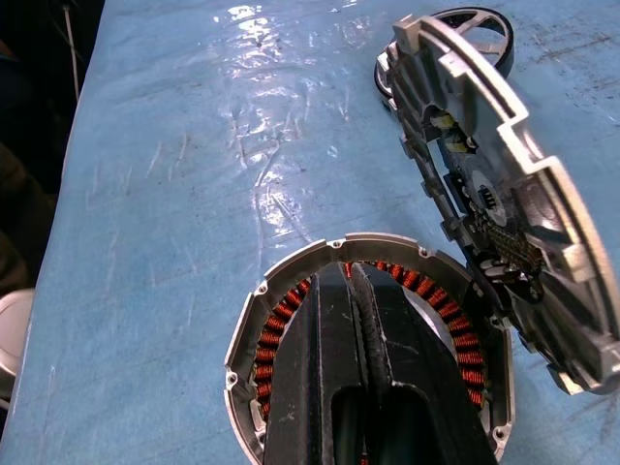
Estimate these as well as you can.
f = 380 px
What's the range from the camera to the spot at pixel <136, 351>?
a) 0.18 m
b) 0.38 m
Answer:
a
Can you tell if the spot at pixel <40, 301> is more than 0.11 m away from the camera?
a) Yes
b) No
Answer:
a
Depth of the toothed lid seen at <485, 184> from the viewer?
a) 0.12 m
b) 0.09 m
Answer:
b
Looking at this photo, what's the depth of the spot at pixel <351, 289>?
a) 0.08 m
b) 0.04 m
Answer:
a
